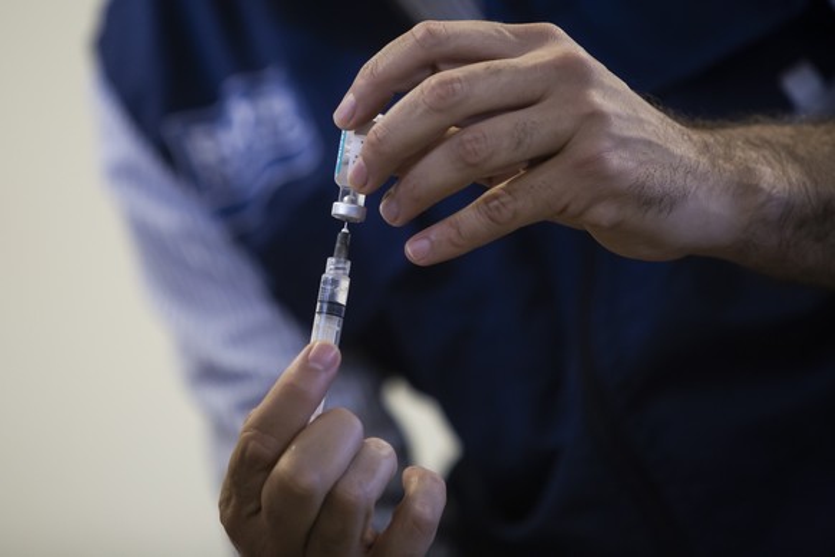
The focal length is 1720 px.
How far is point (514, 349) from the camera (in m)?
0.859
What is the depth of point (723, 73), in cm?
80.9
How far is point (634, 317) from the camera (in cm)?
79.5
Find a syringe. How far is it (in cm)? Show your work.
Location: (333, 292)
Edge pixels: (323, 339), (346, 223)
Apparent size = sqrt((346 - 323)^2 + (339 - 223)^2) = 118 px
True size: about 4.5 cm
Depth = focal length * true size / apparent size = 1720 * 4.5 / 118 = 65.6 cm
